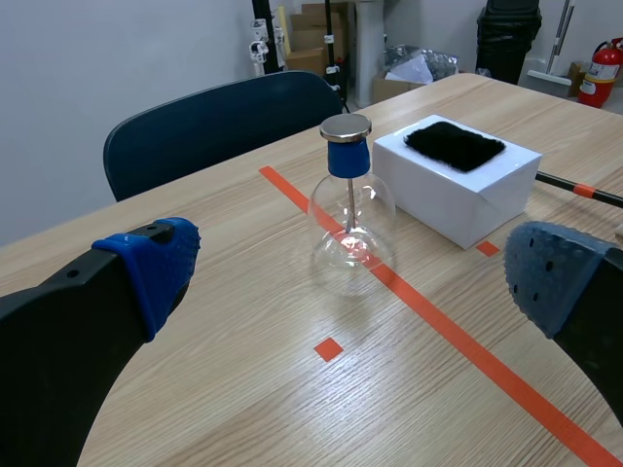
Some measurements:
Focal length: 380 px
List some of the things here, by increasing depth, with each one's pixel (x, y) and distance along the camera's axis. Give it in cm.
1. clear glass flask: [351, 213], 37.1 cm
2. white box: [463, 207], 40.0 cm
3. black rod: [601, 196], 43.5 cm
4. dark blue chair: [176, 139], 62.7 cm
5. red fire extinguisher: [597, 87], 209.4 cm
6. black trash bin: [504, 40], 212.1 cm
7. cardboard box: [576, 74], 221.3 cm
8. clear plastic bag: [404, 62], 223.7 cm
9. cardboard box: [384, 89], 231.1 cm
10. cardboard box: [314, 60], 235.2 cm
11. cardboard box: [306, 39], 240.4 cm

